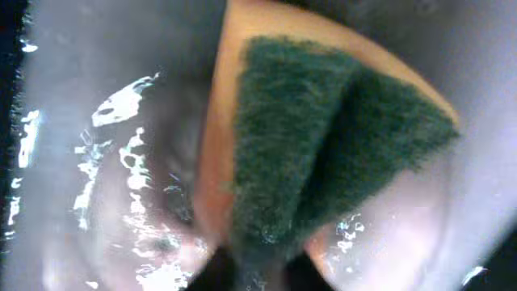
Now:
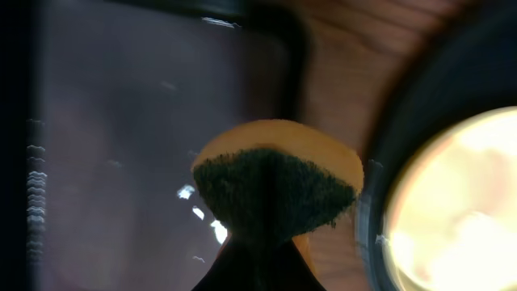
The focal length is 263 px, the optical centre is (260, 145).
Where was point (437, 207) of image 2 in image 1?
out of view
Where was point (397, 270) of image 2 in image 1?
out of view
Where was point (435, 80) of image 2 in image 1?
out of view
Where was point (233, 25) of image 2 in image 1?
out of view
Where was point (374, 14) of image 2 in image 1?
out of view
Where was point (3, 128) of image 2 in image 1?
out of view
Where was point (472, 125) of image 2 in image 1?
out of view
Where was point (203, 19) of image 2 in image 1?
out of view
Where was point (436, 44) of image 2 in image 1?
out of view
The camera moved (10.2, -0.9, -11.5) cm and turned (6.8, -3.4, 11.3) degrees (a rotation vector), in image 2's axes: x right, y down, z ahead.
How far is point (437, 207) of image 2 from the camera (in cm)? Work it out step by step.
In image 1: out of view, so can't triangulate
Depth: about 21.6 cm
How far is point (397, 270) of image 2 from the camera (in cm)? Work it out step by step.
In image 1: out of view, so can't triangulate
Depth: about 22.6 cm
